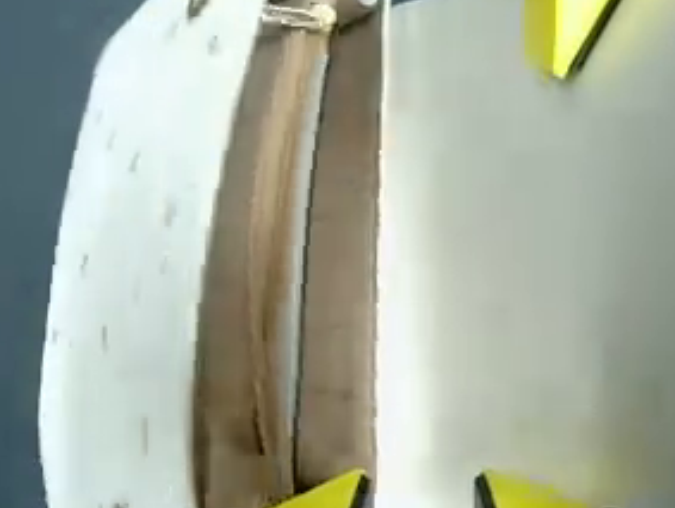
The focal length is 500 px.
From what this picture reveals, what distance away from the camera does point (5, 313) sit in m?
0.20

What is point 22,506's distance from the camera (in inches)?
6.99

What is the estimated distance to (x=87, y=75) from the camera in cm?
23.0

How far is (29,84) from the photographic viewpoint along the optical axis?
0.22m

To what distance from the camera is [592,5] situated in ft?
0.22

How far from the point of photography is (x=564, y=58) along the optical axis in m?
0.07

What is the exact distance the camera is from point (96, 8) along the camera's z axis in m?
0.24

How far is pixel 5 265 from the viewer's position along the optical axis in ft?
0.66

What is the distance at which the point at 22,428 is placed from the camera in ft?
0.61
